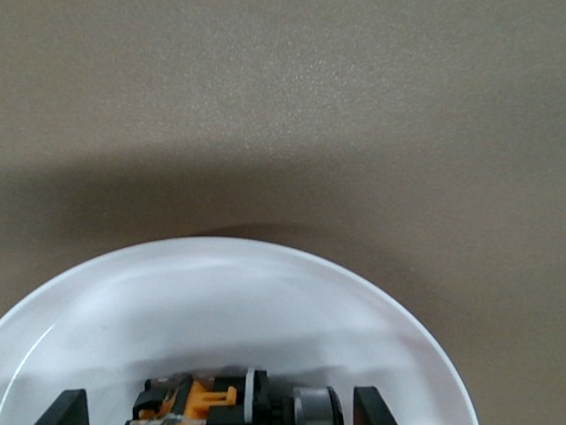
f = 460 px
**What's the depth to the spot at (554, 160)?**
17 cm

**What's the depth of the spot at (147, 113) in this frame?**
15 cm

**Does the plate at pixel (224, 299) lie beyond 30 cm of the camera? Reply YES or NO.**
NO

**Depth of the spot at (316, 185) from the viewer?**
16 cm

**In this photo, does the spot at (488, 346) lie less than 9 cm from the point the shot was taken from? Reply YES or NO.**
NO

